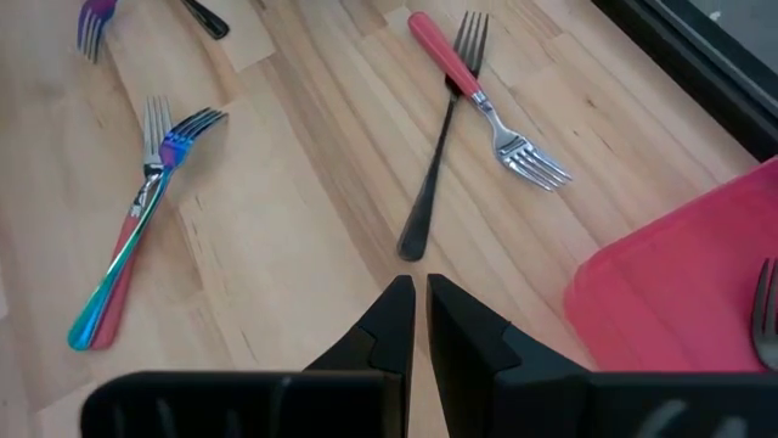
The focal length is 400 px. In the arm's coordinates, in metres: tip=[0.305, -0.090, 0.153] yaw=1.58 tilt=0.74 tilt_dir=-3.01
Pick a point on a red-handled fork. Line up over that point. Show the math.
Red-handled fork: pixel (519, 156)
Spot straight below the gripper: (428, 338)
Offset right in the image ≈ 0.072 m
Offset up in the image ≈ 0.128 m
Image right, in the arm's axes = (cos(yaw), sin(yaw)) = (cos(1.58), sin(1.58)) = (-0.009, 1.000)
Image up, in the arm's axes = (-sin(yaw), cos(yaw)) = (-1.000, -0.009)
Move = offset right × image right + offset up × image up = 0.072 × (-0.009, 1.000) + 0.128 × (-1.000, -0.009) = (-0.129, 0.071) m
Goal = tip + move = (0.305, -0.090) + (-0.129, 0.071) = (0.176, -0.019) m
Length of the move = √((-0.129)² + 0.071²) = 0.147 m
Lined up before the move (within 0.02 m)? 0.147 ≥ 0.02, so no
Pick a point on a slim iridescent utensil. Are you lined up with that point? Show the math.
Slim iridescent utensil: pixel (182, 135)
Spot straight below the gripper: (428, 338)
Offset right in the image ≈ -0.182 m
Offset up in the image ≈ 0.147 m
Image right, in the arm's axes = (cos(yaw), sin(yaw)) = (cos(1.58), sin(1.58)) = (-0.009, 1.000)
Image up, in the arm's axes = (-sin(yaw), cos(yaw)) = (-1.000, -0.009)
Move = offset right × image right + offset up × image up = -0.182 × (-0.009, 1.000) + 0.147 × (-1.000, -0.009) = (-0.145, -0.183) m
Goal = tip + move = (0.305, -0.090) + (-0.145, -0.183) = (0.160, -0.273) m
Length of the move = √((-0.145)² + (-0.183)²) = 0.233 m
Lined up (within 0.02 m)? 0.233 ≥ 0.02, so no
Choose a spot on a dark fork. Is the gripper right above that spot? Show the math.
Dark fork: pixel (762, 315)
Spot straight below the gripper: (428, 338)
Offset right in the image ≈ 0.205 m
Offset up in the image ≈ 0.012 m
Image right, in the arm's axes = (cos(yaw), sin(yaw)) = (cos(1.58), sin(1.58)) = (-0.009, 1.000)
Image up, in the arm's axes = (-sin(yaw), cos(yaw)) = (-1.000, -0.009)
Move = offset right × image right + offset up × image up = 0.205 × (-0.009, 1.000) + 0.012 × (-1.000, -0.009) = (-0.014, 0.205) m
Goal = tip + move = (0.305, -0.090) + (-0.014, 0.205) = (0.291, 0.115) m
Length of the move = √((-0.014)² + 0.205²) = 0.205 m
Lined up (within 0.02 m)? 0.205 ≥ 0.02, so no
